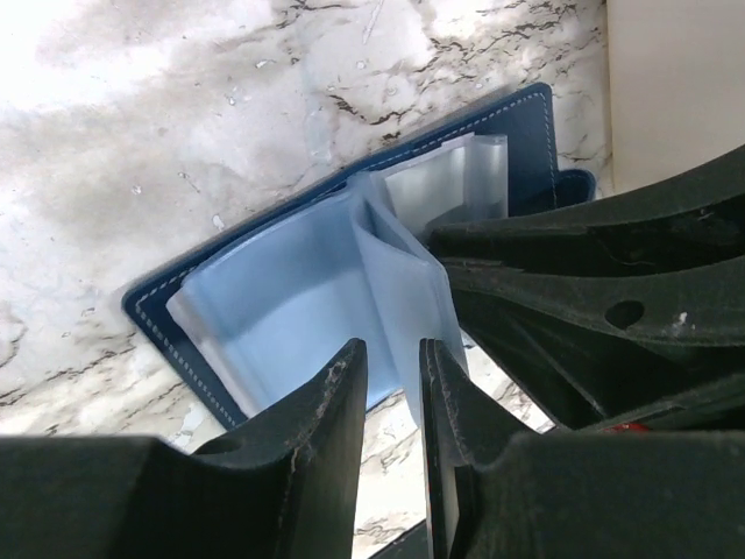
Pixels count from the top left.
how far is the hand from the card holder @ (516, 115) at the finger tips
10.6 cm
